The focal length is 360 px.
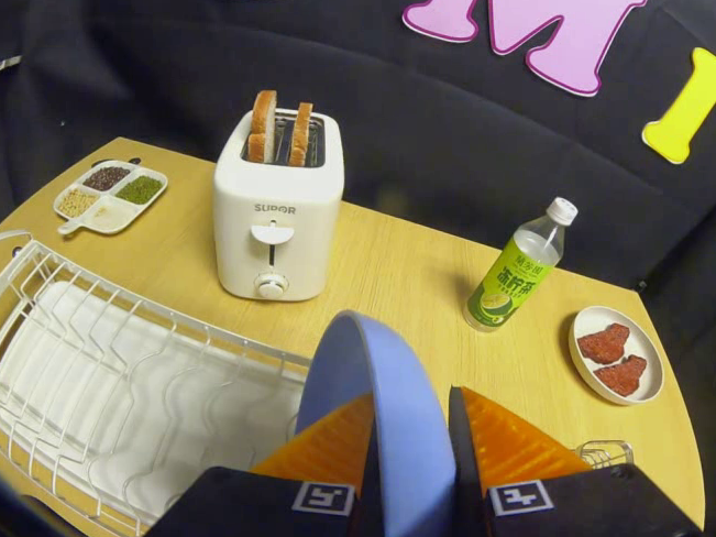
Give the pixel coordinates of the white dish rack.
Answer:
(76, 353)

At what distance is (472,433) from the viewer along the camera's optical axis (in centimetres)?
10.3

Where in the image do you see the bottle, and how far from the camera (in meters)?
[519,270], 0.352 meters

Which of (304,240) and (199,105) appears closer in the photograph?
(304,240)

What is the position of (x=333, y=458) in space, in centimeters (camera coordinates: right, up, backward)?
(-1.0, -6.3, -9.2)

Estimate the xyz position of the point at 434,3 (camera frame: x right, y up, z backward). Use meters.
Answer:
(0.084, 0.421, -0.361)

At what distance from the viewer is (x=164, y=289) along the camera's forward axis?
359mm

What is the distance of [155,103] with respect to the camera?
51.2 centimetres

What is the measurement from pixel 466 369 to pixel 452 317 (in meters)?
0.084

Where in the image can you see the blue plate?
[384, 407]

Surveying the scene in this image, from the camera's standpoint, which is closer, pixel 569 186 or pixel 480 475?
pixel 480 475

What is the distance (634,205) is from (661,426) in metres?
0.519

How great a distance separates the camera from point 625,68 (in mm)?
377

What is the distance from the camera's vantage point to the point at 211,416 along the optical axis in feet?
0.874

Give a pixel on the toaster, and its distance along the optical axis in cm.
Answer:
(276, 216), 29.6 cm

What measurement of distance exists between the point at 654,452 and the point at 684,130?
0.674 metres

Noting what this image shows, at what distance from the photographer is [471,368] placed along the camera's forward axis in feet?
1.268

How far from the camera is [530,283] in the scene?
355 mm

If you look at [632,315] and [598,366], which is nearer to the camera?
[598,366]

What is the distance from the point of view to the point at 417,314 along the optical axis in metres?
0.435

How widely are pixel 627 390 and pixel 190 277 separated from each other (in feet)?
1.899
